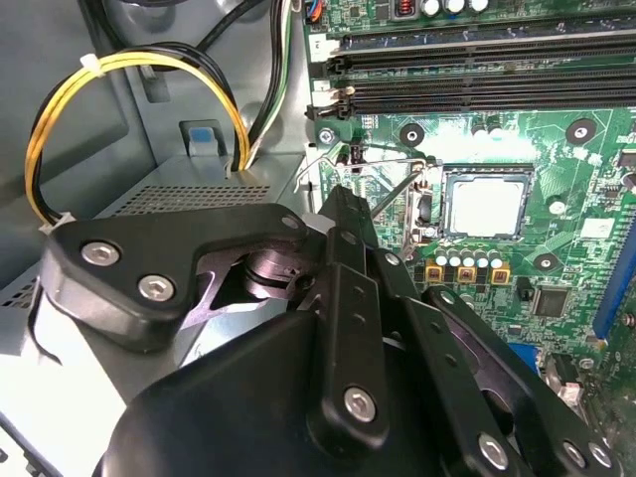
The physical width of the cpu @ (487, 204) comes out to 40 millimetres.
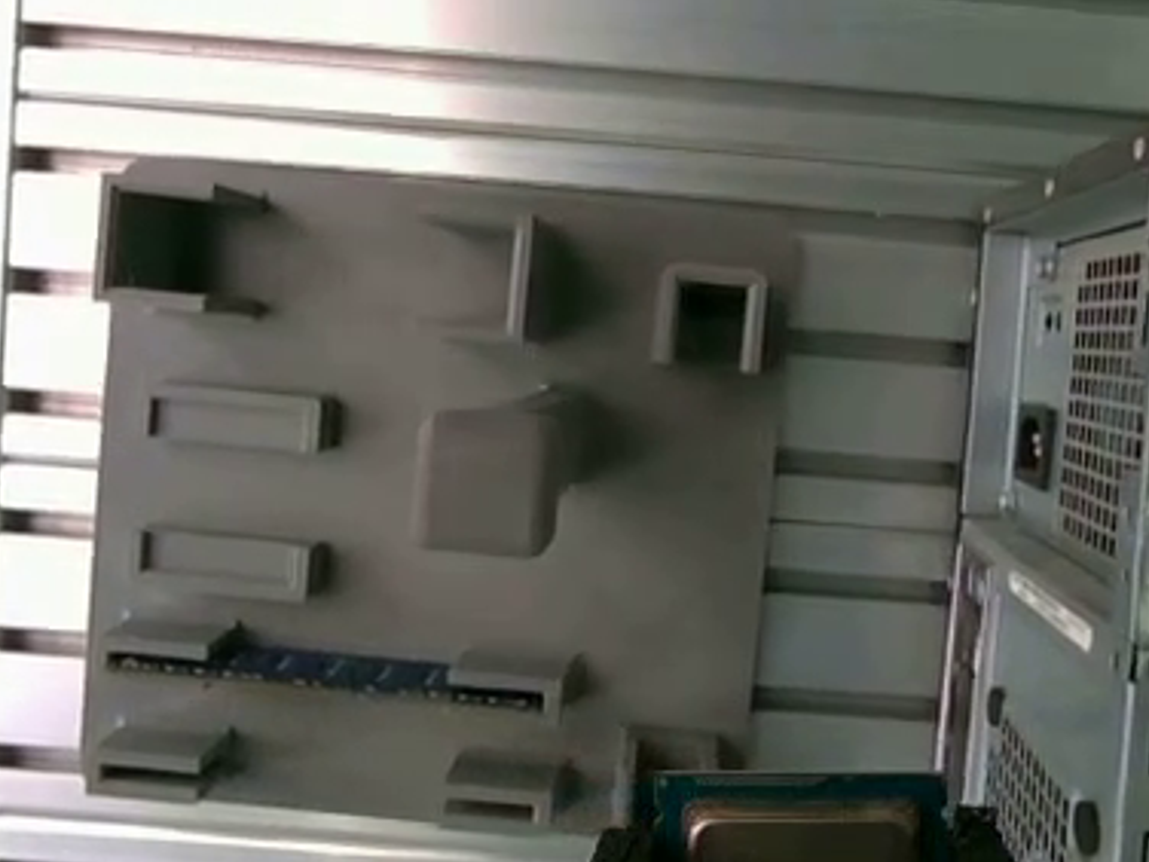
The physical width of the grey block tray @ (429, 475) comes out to 217 millimetres.
